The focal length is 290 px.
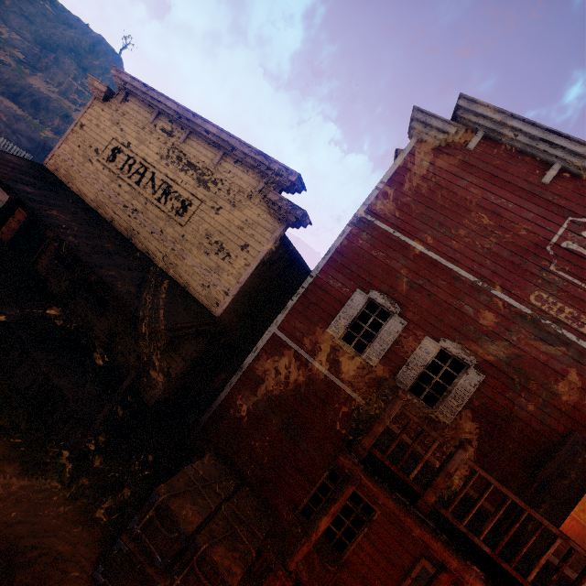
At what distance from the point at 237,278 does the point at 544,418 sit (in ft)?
26.1

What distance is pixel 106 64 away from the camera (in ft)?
166

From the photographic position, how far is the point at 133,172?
1029 cm

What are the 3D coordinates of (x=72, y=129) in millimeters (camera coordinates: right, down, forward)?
(-8637, -6410, 11492)

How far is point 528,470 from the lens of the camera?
6.16 m

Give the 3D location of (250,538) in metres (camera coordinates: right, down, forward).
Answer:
(-0.84, 4.82, 5.75)

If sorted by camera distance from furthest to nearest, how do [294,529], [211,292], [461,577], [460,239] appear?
[211,292]
[460,239]
[294,529]
[461,577]

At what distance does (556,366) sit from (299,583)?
7.05 metres

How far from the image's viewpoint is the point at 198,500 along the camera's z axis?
573cm

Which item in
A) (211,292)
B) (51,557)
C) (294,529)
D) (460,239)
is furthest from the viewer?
(211,292)

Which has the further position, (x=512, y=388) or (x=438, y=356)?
(x=438, y=356)

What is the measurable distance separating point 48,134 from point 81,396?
39.6m

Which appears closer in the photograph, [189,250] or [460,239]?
[460,239]

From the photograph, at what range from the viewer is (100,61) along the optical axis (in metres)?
50.0

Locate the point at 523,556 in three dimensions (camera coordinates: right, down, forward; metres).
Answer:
(4.07, 4.65, 5.18)

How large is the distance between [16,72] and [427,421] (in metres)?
52.8

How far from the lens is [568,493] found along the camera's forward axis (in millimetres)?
5586

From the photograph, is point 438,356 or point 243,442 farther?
point 438,356

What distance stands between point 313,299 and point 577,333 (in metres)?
5.89

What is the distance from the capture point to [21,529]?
5121 millimetres

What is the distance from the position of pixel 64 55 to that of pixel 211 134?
188ft

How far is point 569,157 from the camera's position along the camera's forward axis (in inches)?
270

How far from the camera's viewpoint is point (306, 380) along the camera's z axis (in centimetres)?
763
